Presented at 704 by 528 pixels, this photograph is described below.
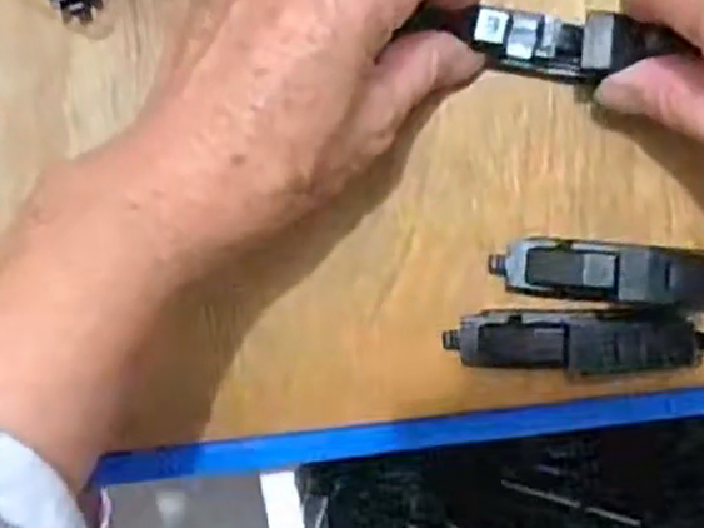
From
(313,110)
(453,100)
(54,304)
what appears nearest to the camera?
(54,304)

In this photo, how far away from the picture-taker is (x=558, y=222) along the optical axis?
31.5cm

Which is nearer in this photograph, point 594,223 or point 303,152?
point 303,152

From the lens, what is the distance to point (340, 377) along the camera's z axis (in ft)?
1.054

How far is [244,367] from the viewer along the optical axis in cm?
32.0

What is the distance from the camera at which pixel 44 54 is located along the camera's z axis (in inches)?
12.54

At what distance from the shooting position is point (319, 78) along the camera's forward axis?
9.60 inches

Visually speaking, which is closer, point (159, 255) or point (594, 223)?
point (159, 255)

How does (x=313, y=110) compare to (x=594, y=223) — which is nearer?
(x=313, y=110)

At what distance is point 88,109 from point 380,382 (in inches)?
5.67

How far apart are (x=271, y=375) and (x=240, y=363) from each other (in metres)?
0.012

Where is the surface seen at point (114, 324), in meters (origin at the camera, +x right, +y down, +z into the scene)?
(-0.059, 0.015, 0.223)

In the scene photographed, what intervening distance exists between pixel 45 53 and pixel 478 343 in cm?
18.5

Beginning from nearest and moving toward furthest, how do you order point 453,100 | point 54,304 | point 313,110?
1. point 54,304
2. point 313,110
3. point 453,100

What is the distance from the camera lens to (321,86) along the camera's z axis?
245mm

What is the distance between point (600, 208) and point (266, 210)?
127 millimetres

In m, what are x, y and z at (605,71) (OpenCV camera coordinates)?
(0.078, -0.060, 0.286)

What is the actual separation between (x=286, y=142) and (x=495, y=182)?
98mm

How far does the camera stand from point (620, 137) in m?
0.310

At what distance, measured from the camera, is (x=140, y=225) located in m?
0.230

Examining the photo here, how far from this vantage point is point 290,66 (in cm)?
24.1

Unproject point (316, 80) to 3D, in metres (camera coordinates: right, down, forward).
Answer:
(-0.010, -0.050, 0.244)

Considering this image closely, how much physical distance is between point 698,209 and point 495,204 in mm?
66
